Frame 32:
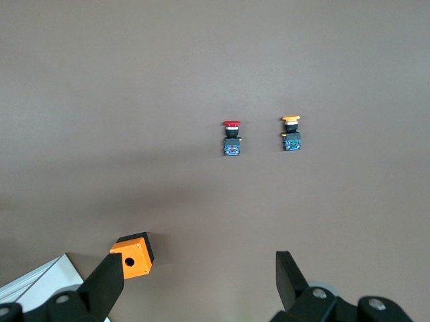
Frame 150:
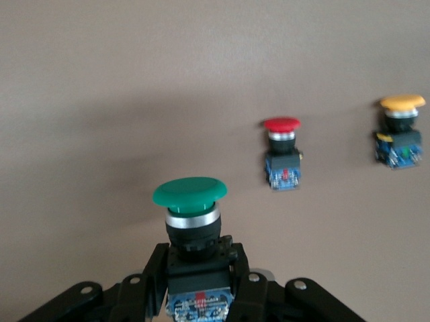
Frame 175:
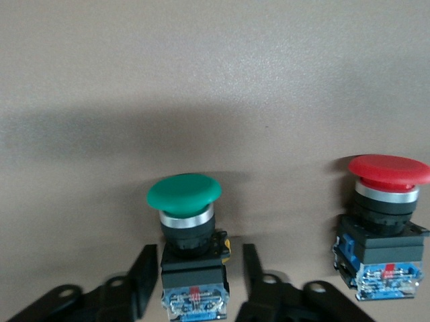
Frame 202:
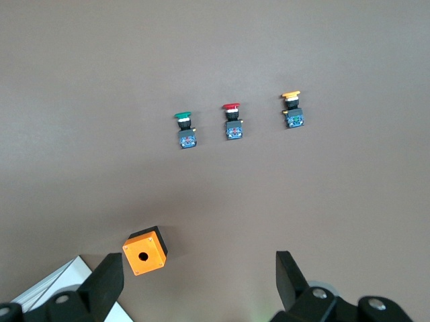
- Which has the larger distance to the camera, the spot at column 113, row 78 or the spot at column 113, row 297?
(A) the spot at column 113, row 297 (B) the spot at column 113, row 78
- (B)
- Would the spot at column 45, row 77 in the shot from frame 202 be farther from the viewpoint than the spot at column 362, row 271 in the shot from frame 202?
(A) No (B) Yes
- (A)
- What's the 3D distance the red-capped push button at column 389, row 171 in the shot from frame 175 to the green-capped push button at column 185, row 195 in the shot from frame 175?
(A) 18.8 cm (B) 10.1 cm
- (B)
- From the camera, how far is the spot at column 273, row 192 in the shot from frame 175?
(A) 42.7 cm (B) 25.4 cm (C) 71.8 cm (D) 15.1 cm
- (D)
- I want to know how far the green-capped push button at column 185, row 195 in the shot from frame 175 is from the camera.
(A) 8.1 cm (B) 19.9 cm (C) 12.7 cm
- (C)
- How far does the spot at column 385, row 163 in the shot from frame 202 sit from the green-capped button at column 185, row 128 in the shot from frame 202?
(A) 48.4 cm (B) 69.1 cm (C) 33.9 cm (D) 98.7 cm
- (A)
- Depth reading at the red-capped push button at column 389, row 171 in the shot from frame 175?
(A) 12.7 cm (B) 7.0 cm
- (A)
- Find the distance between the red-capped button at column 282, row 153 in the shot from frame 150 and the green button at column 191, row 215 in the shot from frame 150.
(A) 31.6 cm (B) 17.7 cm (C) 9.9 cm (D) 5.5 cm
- (B)
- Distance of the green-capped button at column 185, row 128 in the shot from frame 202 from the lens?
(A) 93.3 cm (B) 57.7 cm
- (B)
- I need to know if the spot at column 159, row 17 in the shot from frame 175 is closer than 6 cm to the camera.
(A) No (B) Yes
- (A)
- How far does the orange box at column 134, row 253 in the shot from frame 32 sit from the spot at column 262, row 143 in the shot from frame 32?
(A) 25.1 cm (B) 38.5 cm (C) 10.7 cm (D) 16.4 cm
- (B)
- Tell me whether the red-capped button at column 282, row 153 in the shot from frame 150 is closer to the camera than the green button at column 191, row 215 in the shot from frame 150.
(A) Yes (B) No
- (B)
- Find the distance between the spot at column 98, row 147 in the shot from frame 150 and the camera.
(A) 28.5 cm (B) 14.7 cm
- (A)
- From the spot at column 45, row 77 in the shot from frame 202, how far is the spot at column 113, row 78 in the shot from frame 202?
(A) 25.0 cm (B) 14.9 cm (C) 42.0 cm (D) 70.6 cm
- (B)
